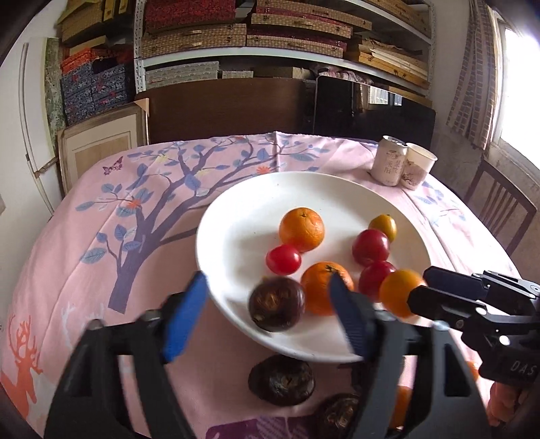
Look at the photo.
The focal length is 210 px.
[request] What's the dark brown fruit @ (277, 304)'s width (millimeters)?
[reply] 37
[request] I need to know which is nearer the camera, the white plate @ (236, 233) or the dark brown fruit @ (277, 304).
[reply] dark brown fruit
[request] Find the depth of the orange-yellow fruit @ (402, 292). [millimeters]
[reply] 109
